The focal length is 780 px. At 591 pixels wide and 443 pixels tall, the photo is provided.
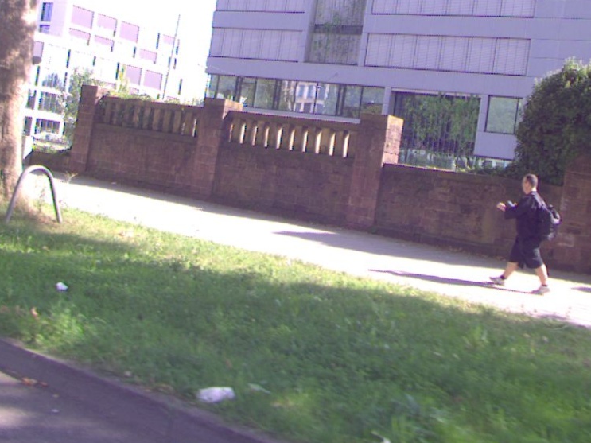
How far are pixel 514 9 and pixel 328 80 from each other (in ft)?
48.7

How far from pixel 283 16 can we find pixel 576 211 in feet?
163

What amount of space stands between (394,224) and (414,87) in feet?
128

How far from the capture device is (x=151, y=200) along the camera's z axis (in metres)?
18.3

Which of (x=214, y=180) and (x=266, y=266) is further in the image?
(x=214, y=180)

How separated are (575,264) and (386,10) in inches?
1745

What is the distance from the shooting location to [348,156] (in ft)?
58.2

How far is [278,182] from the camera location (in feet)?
61.5

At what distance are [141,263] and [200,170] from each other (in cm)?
1156

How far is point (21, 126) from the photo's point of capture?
1059cm

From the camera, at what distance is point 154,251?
376 inches

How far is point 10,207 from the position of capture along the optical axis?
9.85 m

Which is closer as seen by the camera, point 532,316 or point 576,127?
point 532,316

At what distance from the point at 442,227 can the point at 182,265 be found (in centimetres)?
875

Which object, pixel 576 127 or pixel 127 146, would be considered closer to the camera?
pixel 576 127

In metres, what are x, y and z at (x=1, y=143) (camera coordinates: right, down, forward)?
(-3.80, -0.99, 10.44)

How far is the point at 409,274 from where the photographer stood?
37.7ft

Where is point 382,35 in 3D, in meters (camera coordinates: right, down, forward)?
(6.39, -13.09, 56.10)

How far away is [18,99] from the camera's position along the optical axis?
10.5 m

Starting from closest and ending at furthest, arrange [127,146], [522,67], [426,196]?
1. [426,196]
2. [127,146]
3. [522,67]

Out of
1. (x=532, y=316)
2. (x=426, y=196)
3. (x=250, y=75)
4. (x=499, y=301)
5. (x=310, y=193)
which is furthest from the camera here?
(x=250, y=75)

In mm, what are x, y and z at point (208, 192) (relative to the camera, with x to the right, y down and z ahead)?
(-2153, -737, 19805)

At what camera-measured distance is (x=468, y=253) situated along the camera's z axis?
15.7m
